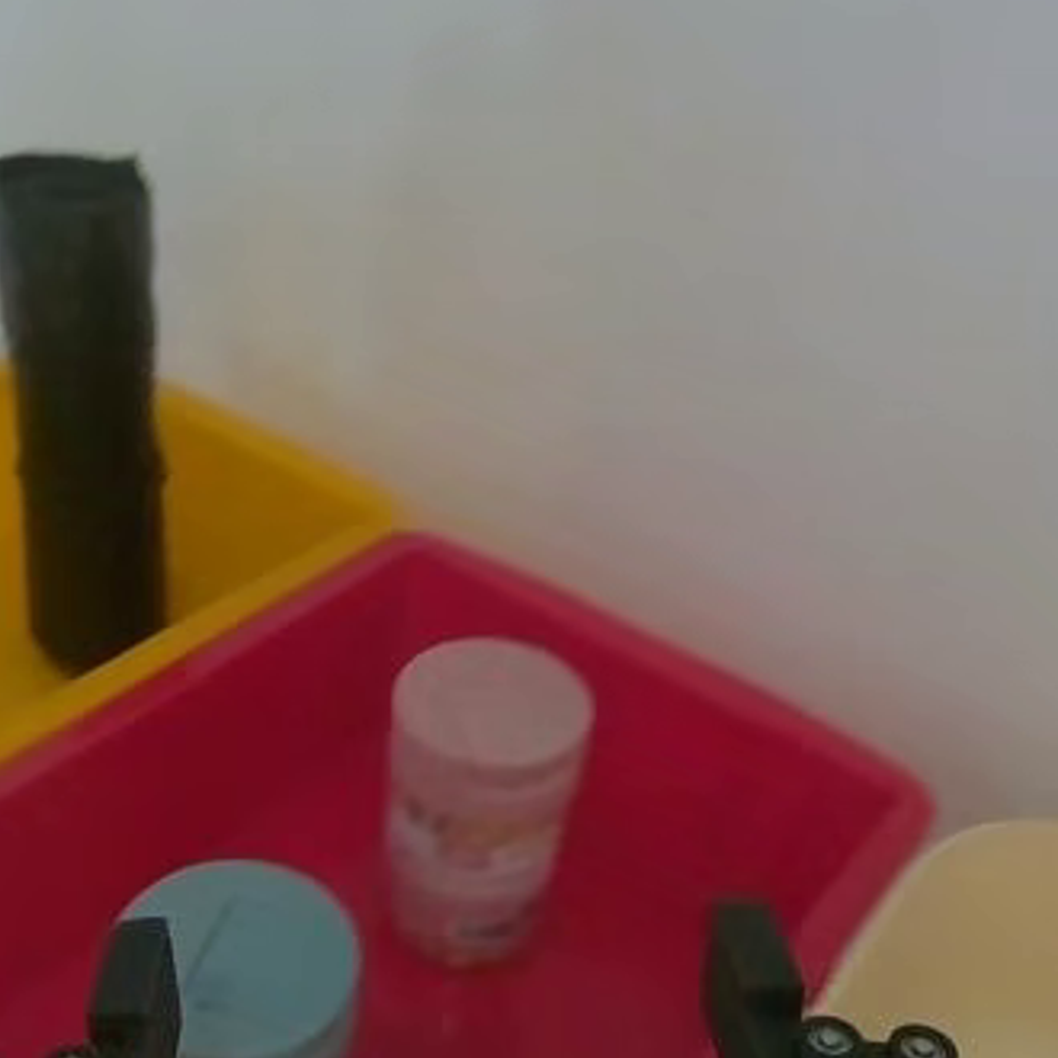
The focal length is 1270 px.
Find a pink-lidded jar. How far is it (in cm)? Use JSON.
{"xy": [495, 713], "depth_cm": 30.8}
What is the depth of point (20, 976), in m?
0.323
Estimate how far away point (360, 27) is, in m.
0.393
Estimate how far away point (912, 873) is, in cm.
28.6
